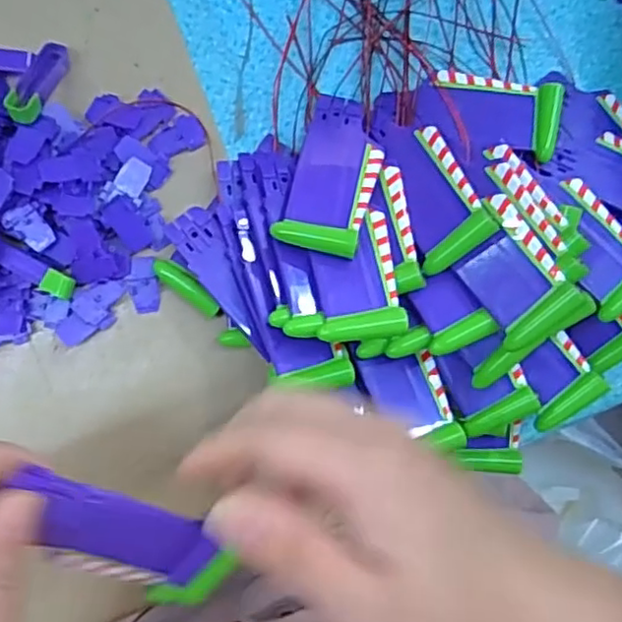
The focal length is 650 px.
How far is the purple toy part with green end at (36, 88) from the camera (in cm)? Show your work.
Opposite edges: (62, 44), (12, 120)
True size ≈ 4.2 cm
Size in pixels = √((62 − 12)² + (120 − 44)²) = 91 px
Depth = focal length × true size / size in pixels = 650 × 4.2 / 91 = 30.0 cm
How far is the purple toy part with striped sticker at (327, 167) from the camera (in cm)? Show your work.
Opposite edges: (354, 103), (310, 250)
True size ≈ 7.2 cm
Size in pixels = √((354 − 310)² + (250 − 103)²) = 153 px
Depth = focal length × true size / size in pixels = 650 × 7.2 / 153 = 30.6 cm
